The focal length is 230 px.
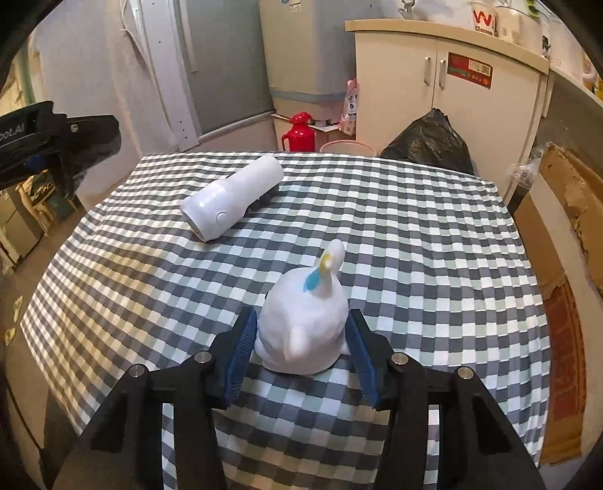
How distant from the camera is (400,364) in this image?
72 millimetres

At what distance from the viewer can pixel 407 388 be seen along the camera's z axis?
0.060 meters

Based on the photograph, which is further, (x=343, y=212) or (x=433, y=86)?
(x=433, y=86)

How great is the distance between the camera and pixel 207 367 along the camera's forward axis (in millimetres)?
71

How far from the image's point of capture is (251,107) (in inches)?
44.63

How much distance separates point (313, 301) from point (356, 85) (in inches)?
38.56

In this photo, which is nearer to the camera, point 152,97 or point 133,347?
point 133,347

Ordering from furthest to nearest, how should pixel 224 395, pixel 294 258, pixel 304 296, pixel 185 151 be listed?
pixel 185 151 → pixel 294 258 → pixel 304 296 → pixel 224 395

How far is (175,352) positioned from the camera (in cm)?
13.0

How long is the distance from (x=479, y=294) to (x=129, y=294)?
11.08 inches

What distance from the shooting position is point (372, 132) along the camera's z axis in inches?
33.41

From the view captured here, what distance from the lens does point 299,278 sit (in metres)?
0.107

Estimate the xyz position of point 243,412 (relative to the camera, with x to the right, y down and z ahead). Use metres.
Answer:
(-0.032, 0.088, 0.104)

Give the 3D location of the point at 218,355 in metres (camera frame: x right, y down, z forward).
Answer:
(-0.032, 0.039, 0.079)

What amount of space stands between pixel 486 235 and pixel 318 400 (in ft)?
0.649

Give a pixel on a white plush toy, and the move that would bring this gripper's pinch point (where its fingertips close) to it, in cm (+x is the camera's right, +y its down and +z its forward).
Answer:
(302, 324), offset (-0.1, -0.7, -3.7)

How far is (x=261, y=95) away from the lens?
3.624 feet

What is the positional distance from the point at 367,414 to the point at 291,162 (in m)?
0.273
